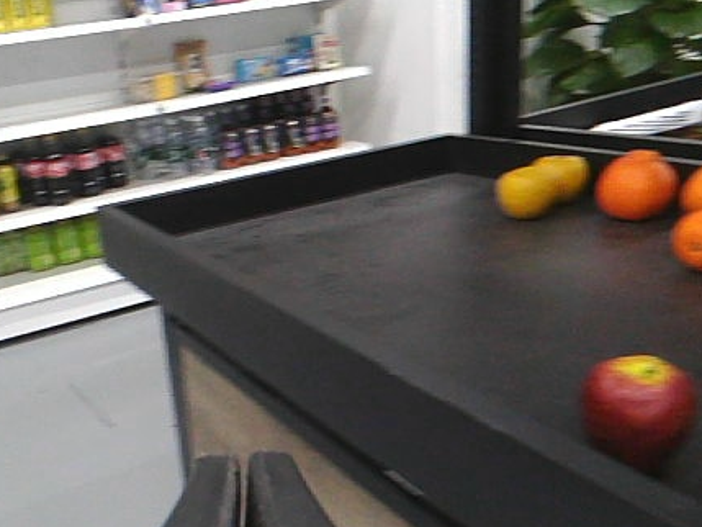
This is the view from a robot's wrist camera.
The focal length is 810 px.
Determine the physical width of the lemon at (526, 190). 84 millimeters
Work out whether the black display tray at (434, 328) or the lemon at (526, 190) is the more distant one. the lemon
